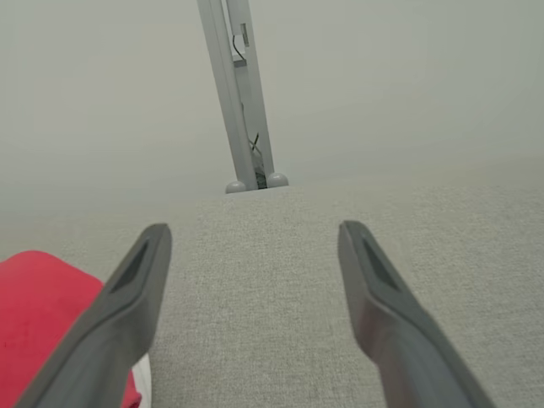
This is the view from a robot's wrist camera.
- 120 centimeters — is the spot at column 291, row 102 closer than that to the camera?
- yes
- Find the depth of the spot at column 263, row 58.
- I'd say 66.0 centimeters.
- The spot at column 525, row 150 and the spot at column 386, row 333: which one is nearer to the camera?
- Pretty sure it's the spot at column 386, row 333.
- What is the distance between the spot at column 525, row 150 and the spot at column 93, row 50, measured point to point?
- Just about 74.8 centimeters.
- camera to the spot at column 110, row 203 distance pls
- Roughly 75.6 centimeters from the viewpoint.
- what depth is the spot at column 351, row 30 at
- It's 64.1 centimeters away.
- How much distance separates the camera from the spot at column 93, row 50?
- I'd say 63.3 centimeters.
